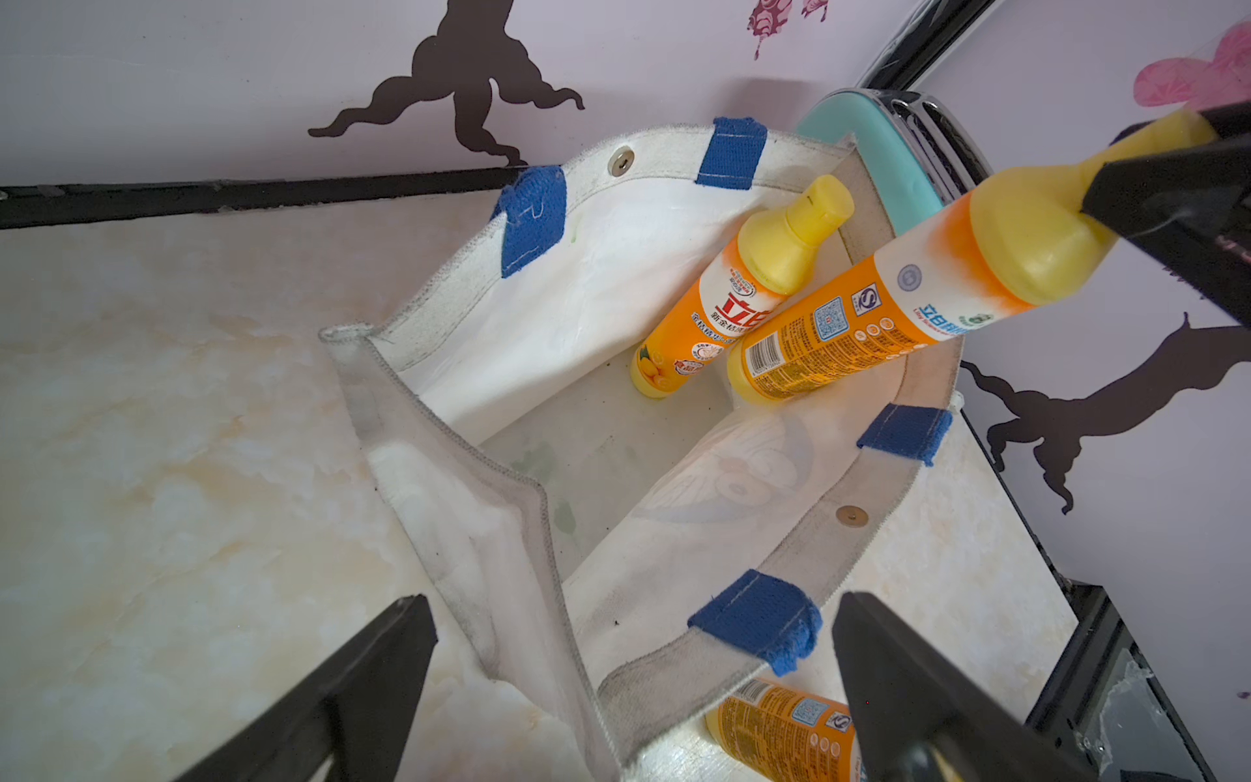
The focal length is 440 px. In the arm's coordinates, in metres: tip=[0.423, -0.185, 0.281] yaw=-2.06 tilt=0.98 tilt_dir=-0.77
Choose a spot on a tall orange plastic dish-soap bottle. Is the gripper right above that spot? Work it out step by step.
Tall orange plastic dish-soap bottle: pixel (1010, 251)
Going straight down, the gripper lands at: (490, 607)
Gap right in the image ≈ 0.144 m
Gap up in the image ≈ 0.117 m
Image right, in the arm's axes = (cos(yaw), sin(yaw)) = (cos(-2.06), sin(-2.06)) = (-0.470, -0.883)
Image up, in the arm's axes = (-sin(yaw), cos(yaw)) = (0.883, -0.470)
Move = gap right * image right + gap up * image up = 0.144 * (-0.470, -0.883) + 0.117 * (0.883, -0.470) = (0.036, -0.182) m
Target = tip + move = (0.423, -0.185) + (0.036, -0.182) = (0.459, -0.367) m
Length of the move = sqrt(0.036^2 + (-0.182)^2) = 0.186 m
Lined up (within 0.02 m)? 0.186 >= 0.02, so no
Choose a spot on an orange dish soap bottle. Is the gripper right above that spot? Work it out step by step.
Orange dish soap bottle: pixel (758, 272)
Going straight down, the gripper lands at: (490, 607)
Gap right in the image ≈ 0.115 m
Gap up in the image ≈ 0.176 m
Image right, in the arm's axes = (cos(yaw), sin(yaw)) = (cos(-2.06), sin(-2.06)) = (-0.470, -0.883)
Image up, in the arm's axes = (-sin(yaw), cos(yaw)) = (0.883, -0.470)
Move = gap right * image right + gap up * image up = 0.115 * (-0.470, -0.883) + 0.176 * (0.883, -0.470) = (0.101, -0.184) m
Target = tip + move = (0.423, -0.185) + (0.101, -0.184) = (0.524, -0.369) m
Length of the move = sqrt(0.101^2 + (-0.184)^2) = 0.210 m
Lined up (within 0.02 m)? 0.210 >= 0.02, so no
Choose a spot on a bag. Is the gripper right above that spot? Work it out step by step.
Bag: pixel (705, 500)
Going straight down, the gripper lands at: (490, 607)
Gap right in the image ≈ 0.092 m
Gap up in the image ≈ 0.051 m
Image right, in the arm's axes = (cos(yaw), sin(yaw)) = (cos(-2.06), sin(-2.06)) = (-0.470, -0.883)
Image up, in the arm's axes = (-sin(yaw), cos(yaw)) = (0.883, -0.470)
Move = gap right * image right + gap up * image up = 0.092 * (-0.470, -0.883) + 0.051 * (0.883, -0.470) = (0.002, -0.105) m
Target = tip + move = (0.423, -0.185) + (0.002, -0.105) = (0.425, -0.290) m
Length of the move = sqrt(0.002^2 + (-0.105)^2) = 0.105 m
Lined up (within 0.02 m)? 0.105 >= 0.02, so no
